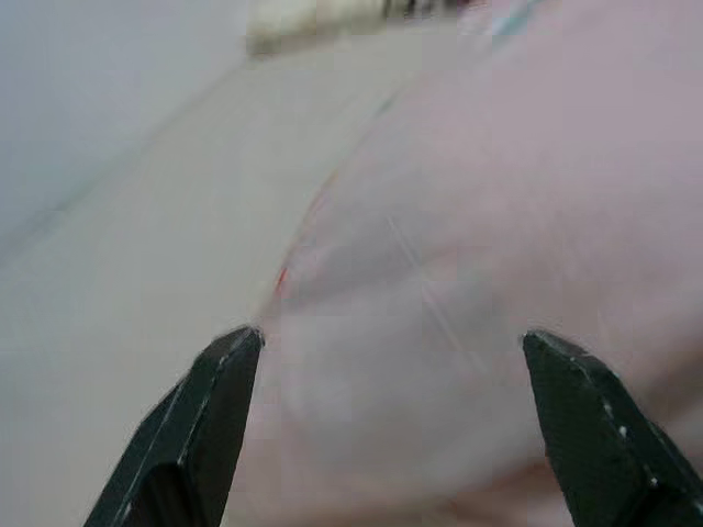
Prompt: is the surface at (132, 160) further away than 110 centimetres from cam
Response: No

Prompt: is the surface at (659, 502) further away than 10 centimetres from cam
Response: No

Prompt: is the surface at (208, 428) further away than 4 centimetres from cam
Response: Yes

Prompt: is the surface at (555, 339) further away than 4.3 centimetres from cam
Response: Yes

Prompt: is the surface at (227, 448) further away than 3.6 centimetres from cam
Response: Yes

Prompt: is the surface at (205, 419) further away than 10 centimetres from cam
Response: No

